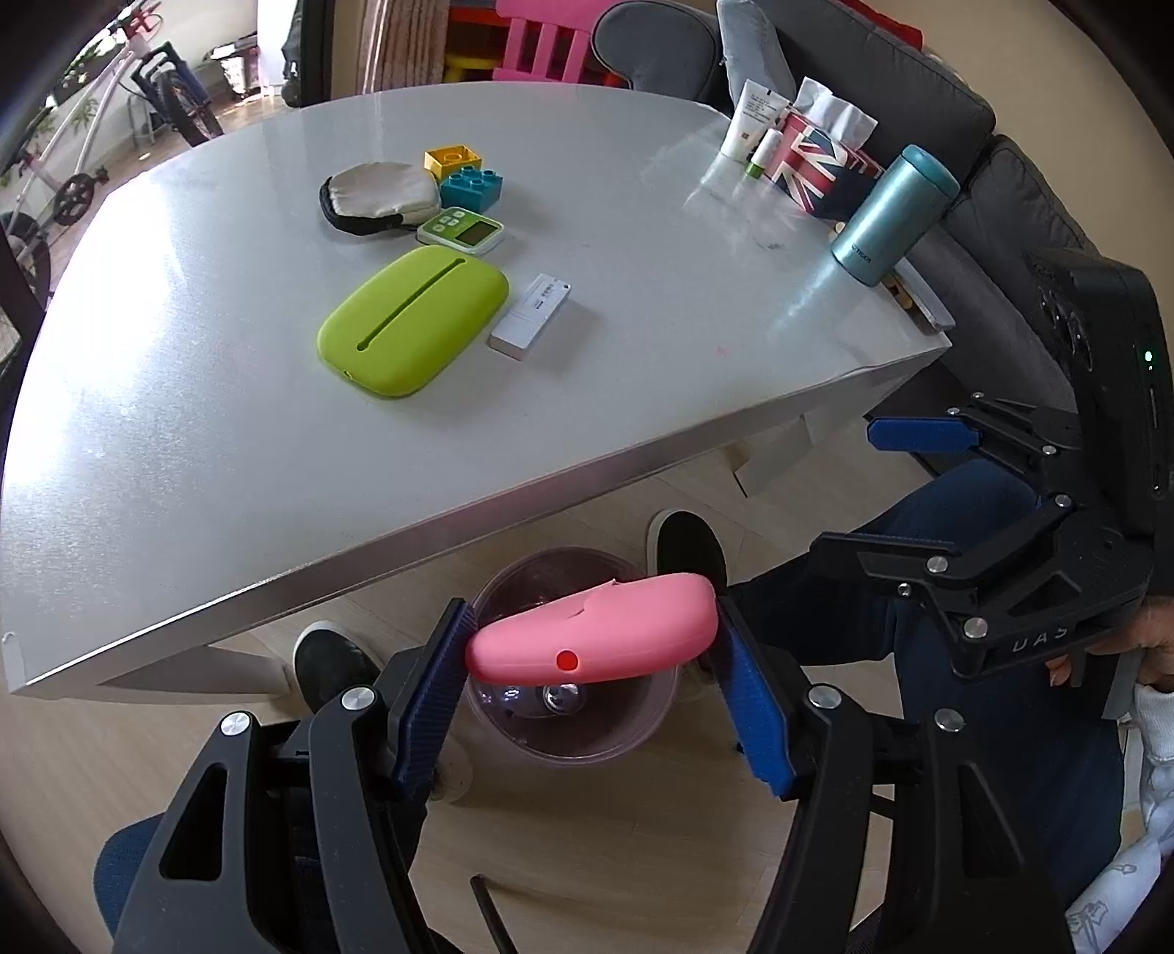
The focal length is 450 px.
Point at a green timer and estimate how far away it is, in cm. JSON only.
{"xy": [462, 230], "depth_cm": 23.1}
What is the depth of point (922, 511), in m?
0.28
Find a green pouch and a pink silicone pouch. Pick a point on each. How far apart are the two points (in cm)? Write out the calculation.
Green pouch: at (409, 319), depth ≈ 18.5 cm
Pink silicone pouch: at (613, 630), depth ≈ 10.5 cm
Offset across the image ≈ 14.5 cm
Depth offset = 18.5 - 10.5 = 8.0 cm
Distance = √(offset across the image² + depth offset²) = √(14.5² + 8.0²) = 16.6 cm
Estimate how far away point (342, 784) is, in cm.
5.0
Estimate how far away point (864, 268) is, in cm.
34.6
